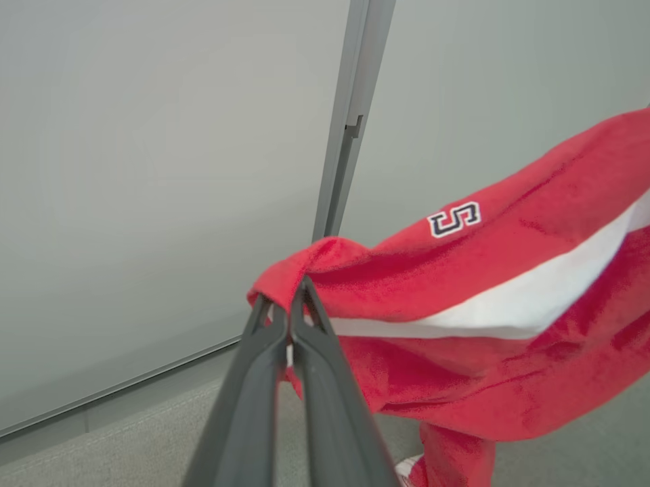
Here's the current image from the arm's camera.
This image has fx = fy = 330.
* **the spot at pixel (170,124) or the spot at pixel (59,308) nearer camera:** spot at pixel (170,124)
* **the spot at pixel (542,445) z distance from camera (centimeters):** 32.6
* **the spot at pixel (113,343) depth estimate (centimeters):** 47.5
* **the spot at pixel (185,64)/the spot at pixel (481,126) closer to camera:** spot at pixel (185,64)
